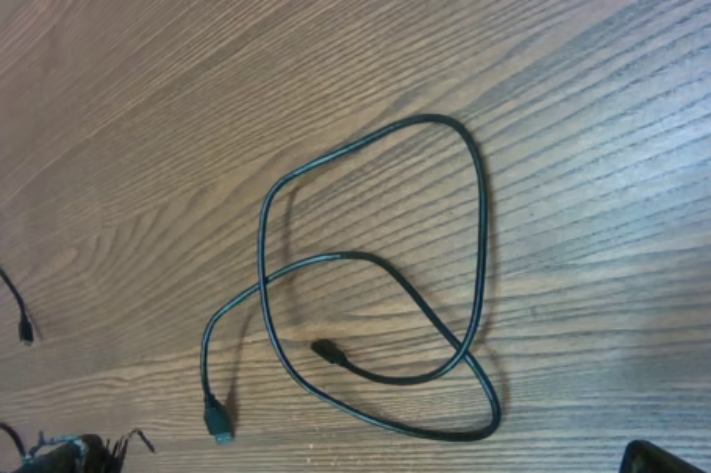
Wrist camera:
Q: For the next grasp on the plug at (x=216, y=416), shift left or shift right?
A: left
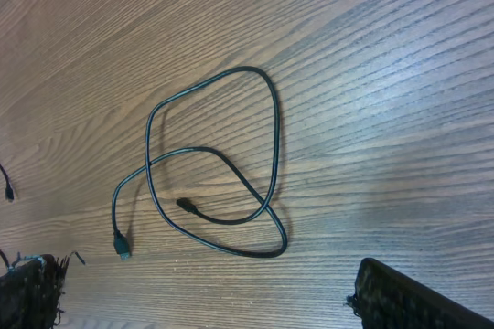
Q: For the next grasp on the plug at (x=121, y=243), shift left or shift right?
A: left
